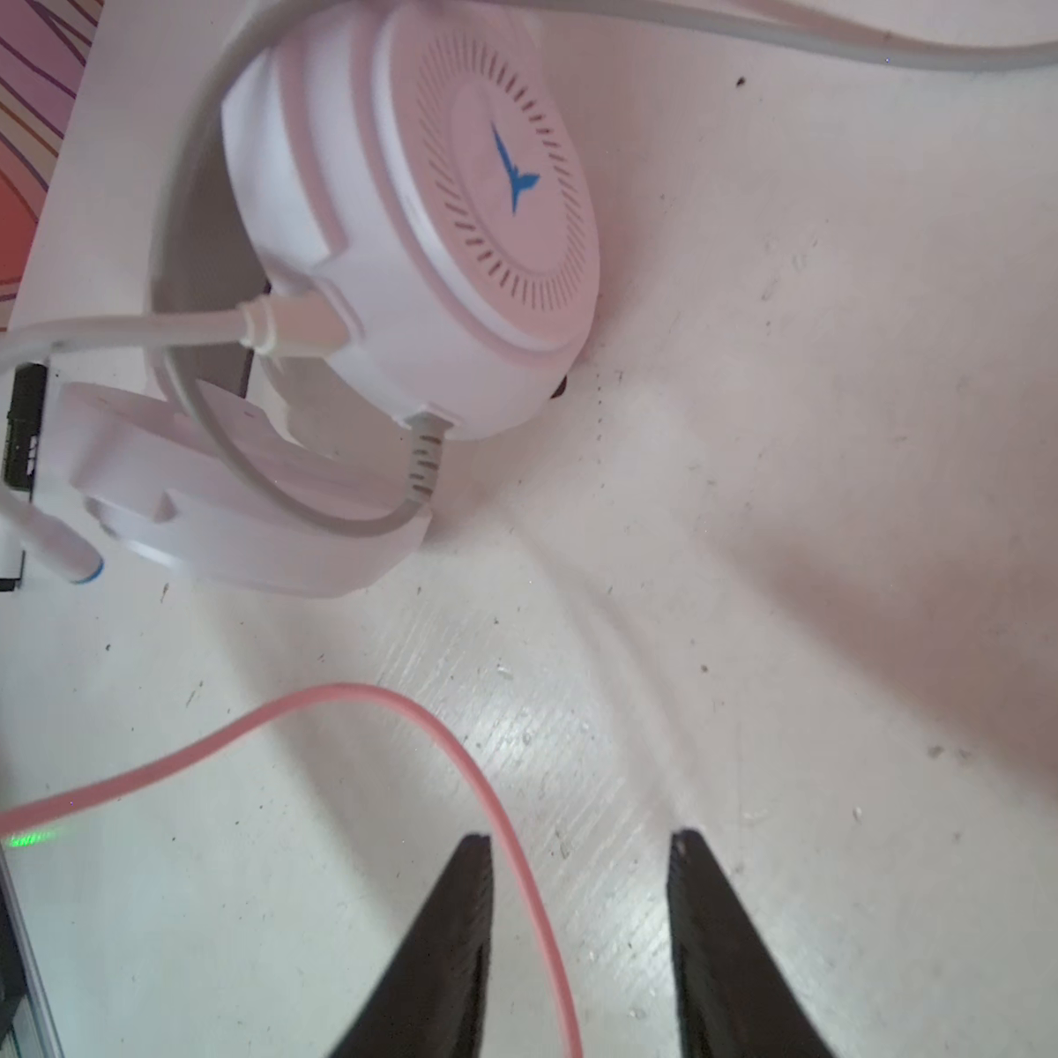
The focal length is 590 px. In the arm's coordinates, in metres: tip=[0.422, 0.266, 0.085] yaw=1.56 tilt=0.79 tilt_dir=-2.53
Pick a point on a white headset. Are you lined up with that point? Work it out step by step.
White headset: at (426, 230)
Spot straight below the gripper: (709, 769)
Offset right in the picture ≈ -0.025 m
Offset up in the picture ≈ 0.105 m
Picture right, in the arm's axes = (cos(yaw), sin(yaw)) = (cos(1.56), sin(1.56)) = (0.011, 1.000)
Picture up, in the arm's axes = (-sin(yaw), cos(yaw)) = (-1.000, 0.011)
Move = offset right × picture right + offset up × picture up = -0.025 × (0.011, 1.000) + 0.105 × (-1.000, 0.011) = (-0.105, -0.024) m
Target = tip + move = (0.422, 0.266) + (-0.105, -0.024) = (0.317, 0.242) m
Distance to move = √((-0.105)² + (-0.024)²) = 0.108 m
Lined up (within 0.02 m)? 0.108 ≥ 0.02, so no
